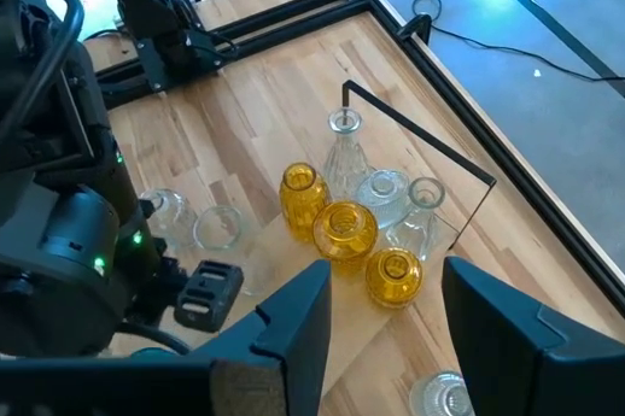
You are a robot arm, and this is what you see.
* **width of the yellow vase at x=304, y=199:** 5.1 centimetres
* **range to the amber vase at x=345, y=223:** 41.8 centimetres
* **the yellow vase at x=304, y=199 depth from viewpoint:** 43.2 centimetres
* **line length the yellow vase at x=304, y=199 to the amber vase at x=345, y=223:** 5.4 centimetres
